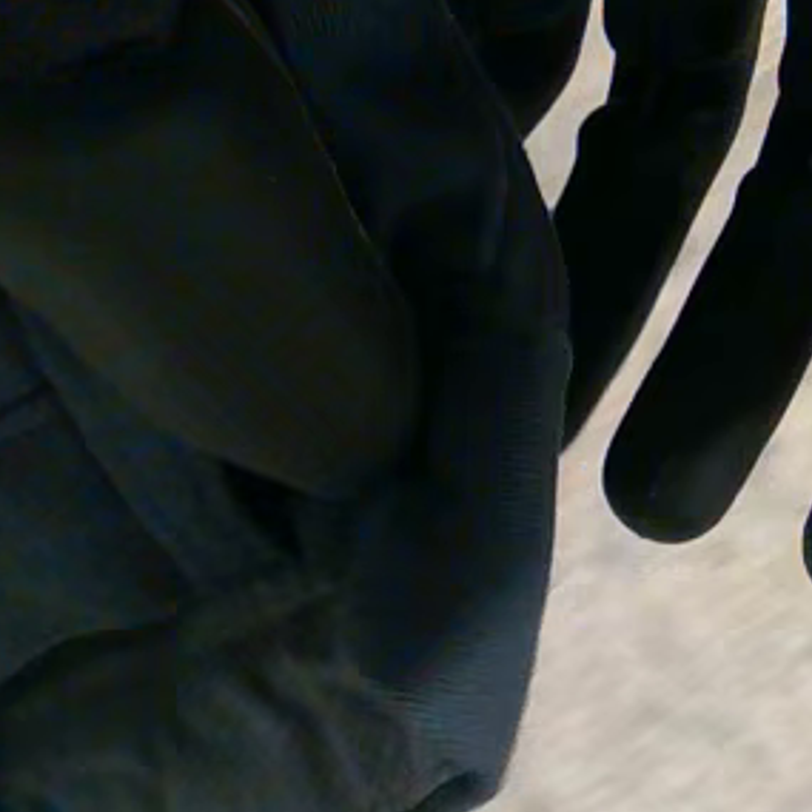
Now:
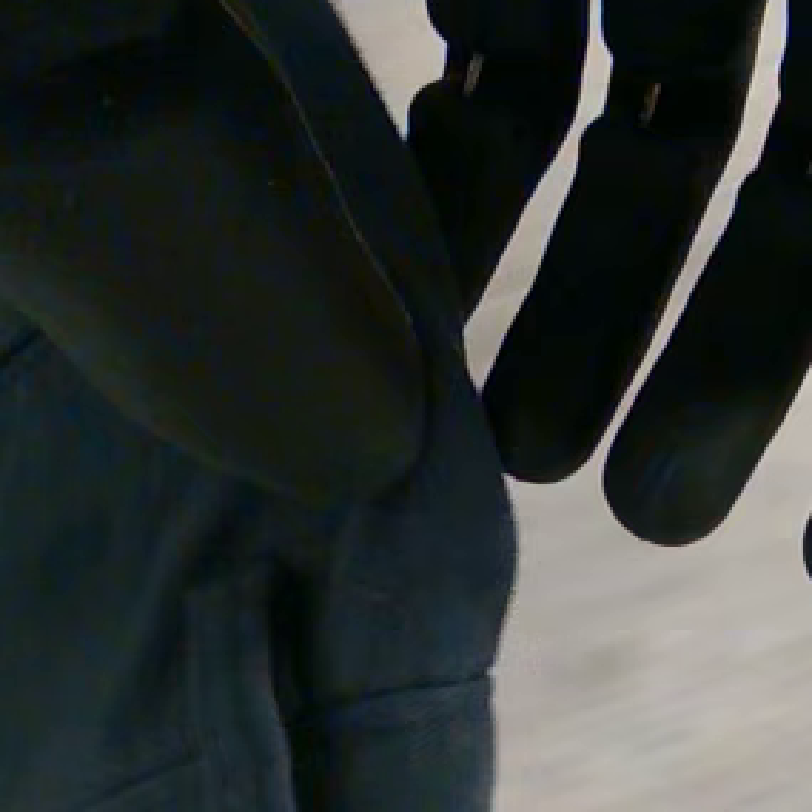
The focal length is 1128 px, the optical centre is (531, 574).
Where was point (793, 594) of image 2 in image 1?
out of view
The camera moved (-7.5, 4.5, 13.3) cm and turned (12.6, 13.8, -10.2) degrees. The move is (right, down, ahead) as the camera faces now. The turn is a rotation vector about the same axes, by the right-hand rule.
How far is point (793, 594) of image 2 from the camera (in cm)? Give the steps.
Same point in image 1: out of view, so can't triangulate
Estimated depth ≈ 57.3 cm
